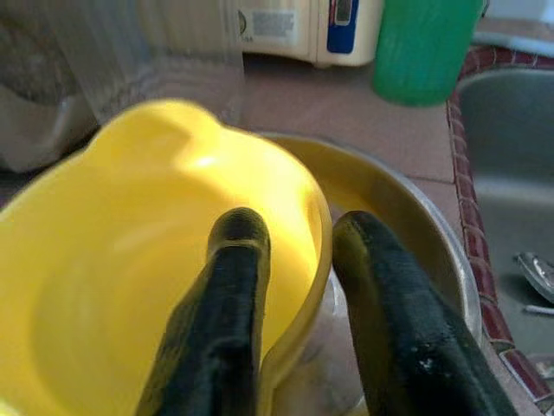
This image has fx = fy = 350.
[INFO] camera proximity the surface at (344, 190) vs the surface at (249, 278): the surface at (249, 278)
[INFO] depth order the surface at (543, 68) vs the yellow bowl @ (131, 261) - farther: the surface at (543, 68)
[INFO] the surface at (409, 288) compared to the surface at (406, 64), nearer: the surface at (409, 288)
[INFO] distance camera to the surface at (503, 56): 308 mm
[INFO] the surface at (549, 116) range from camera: 326 mm
